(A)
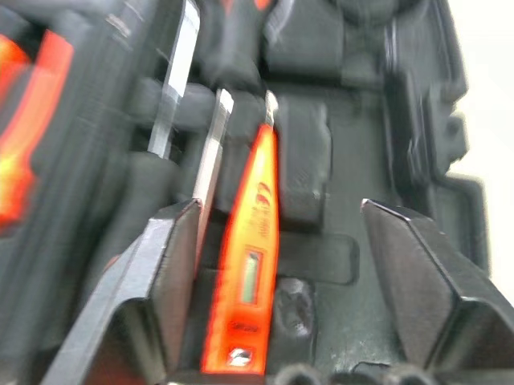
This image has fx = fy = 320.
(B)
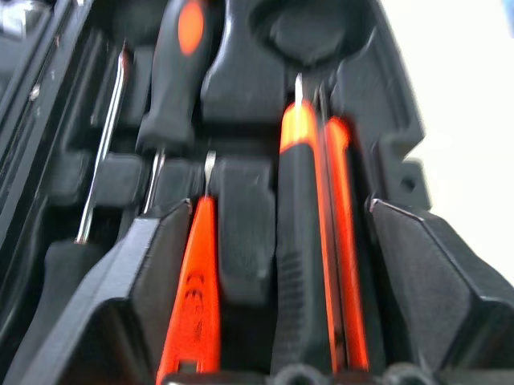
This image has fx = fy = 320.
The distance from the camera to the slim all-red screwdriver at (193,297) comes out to 100 mm.
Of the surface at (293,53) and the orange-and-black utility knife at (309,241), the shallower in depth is the orange-and-black utility knife at (309,241).
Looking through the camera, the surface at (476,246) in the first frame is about 107 mm away.
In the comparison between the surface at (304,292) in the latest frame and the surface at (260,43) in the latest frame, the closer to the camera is the surface at (304,292) in the latest frame.
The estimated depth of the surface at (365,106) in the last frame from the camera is 127 mm.
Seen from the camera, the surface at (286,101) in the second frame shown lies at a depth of 134 mm.
